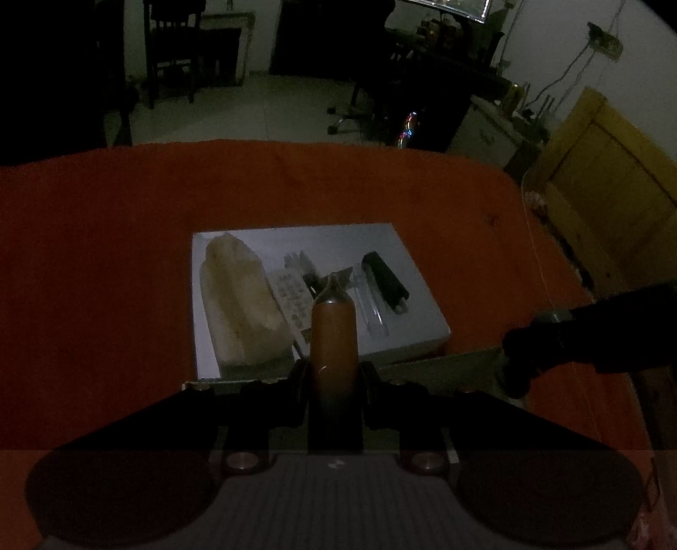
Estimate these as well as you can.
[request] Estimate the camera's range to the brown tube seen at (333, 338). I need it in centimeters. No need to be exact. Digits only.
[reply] 13
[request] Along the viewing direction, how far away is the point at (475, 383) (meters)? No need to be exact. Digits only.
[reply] 0.38
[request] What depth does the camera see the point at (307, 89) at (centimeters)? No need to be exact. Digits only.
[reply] 221
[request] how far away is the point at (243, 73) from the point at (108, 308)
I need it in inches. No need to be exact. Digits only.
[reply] 101
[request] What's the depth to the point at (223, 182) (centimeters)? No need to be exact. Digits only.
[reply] 59
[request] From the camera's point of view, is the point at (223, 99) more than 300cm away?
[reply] No.
